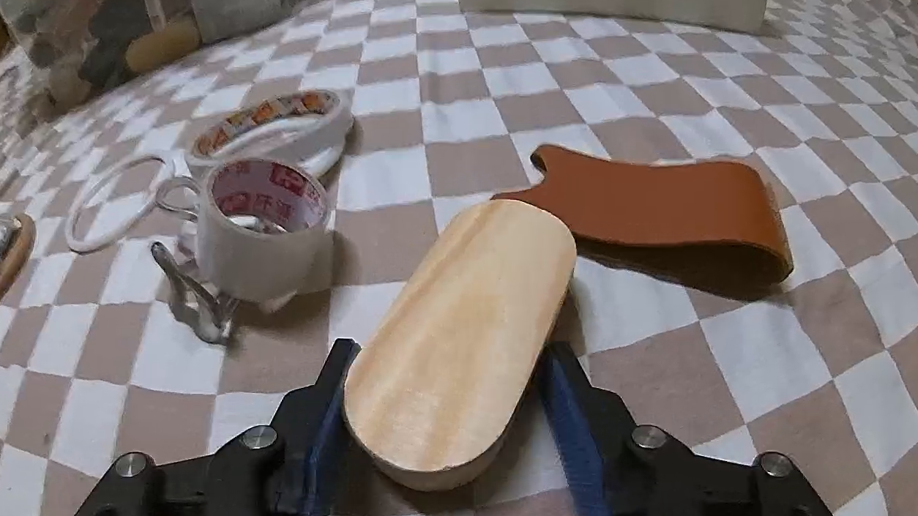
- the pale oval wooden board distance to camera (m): 0.099
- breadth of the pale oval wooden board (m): 0.040
